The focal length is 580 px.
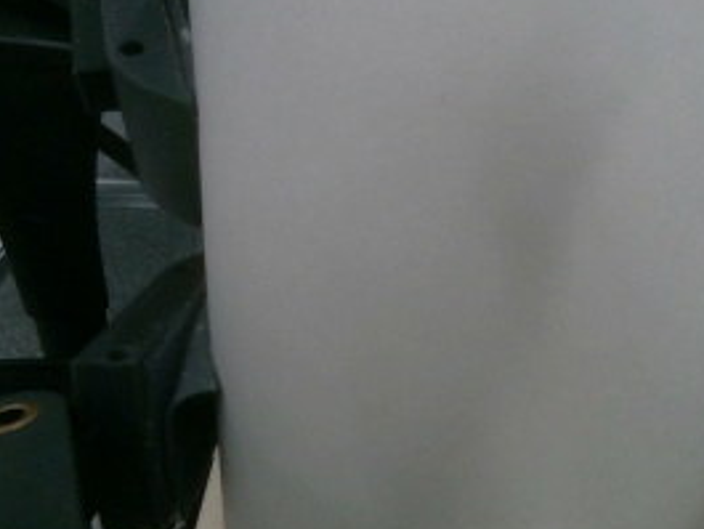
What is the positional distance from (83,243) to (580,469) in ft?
1.303

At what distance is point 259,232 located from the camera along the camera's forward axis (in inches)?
2.42

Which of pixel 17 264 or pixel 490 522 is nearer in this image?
pixel 490 522

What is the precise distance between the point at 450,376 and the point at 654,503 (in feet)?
0.092

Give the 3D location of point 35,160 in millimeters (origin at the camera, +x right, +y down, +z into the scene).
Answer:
(-186, -61, 348)

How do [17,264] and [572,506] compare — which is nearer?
[572,506]

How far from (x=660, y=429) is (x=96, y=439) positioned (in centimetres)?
6.2

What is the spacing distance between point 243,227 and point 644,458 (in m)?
0.050

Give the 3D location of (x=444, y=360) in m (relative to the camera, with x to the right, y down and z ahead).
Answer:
(0.009, 0.010, 0.058)

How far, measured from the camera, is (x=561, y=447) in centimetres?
6.0

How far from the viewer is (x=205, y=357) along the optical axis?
0.248 feet

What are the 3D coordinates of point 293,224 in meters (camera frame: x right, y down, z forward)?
(-0.006, -0.004, 0.059)

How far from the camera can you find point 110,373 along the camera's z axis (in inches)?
2.58

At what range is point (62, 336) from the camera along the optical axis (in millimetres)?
441

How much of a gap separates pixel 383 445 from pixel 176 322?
0.031 m

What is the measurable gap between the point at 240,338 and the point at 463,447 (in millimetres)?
28

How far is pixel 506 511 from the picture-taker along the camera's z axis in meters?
0.062

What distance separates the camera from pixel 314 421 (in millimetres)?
64

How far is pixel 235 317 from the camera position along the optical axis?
0.222 ft

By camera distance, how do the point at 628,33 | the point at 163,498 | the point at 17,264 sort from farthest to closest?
the point at 17,264, the point at 163,498, the point at 628,33

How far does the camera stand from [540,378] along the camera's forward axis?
0.058 m

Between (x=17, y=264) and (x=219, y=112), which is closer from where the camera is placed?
(x=219, y=112)

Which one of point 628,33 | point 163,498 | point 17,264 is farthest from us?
point 17,264
